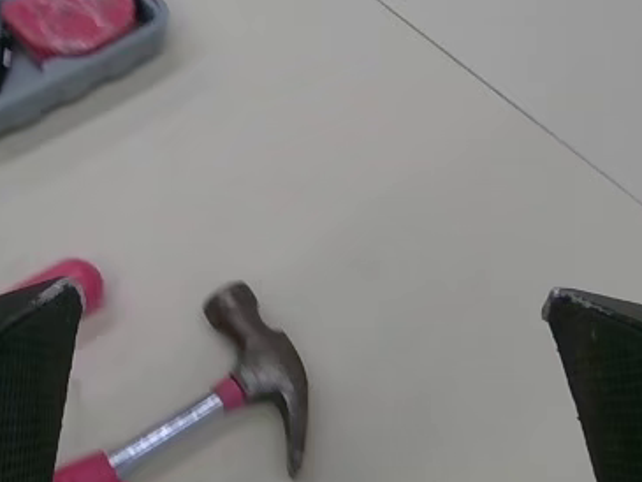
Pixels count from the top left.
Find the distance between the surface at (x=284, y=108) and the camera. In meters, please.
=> The surface at (x=284, y=108) is at a depth of 0.325 m.
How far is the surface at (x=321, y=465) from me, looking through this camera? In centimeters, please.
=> In camera coordinates, the surface at (x=321, y=465) has a depth of 24.1 cm.
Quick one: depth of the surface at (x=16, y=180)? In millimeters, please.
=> The surface at (x=16, y=180) is at a depth of 282 mm.
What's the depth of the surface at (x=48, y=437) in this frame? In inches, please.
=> Seen from the camera, the surface at (x=48, y=437) lies at a depth of 3.3 in.
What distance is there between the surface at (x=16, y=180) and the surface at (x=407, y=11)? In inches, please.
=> The actual distance between the surface at (x=16, y=180) and the surface at (x=407, y=11) is close to 8.7 in.
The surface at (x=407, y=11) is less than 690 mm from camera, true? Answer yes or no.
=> yes
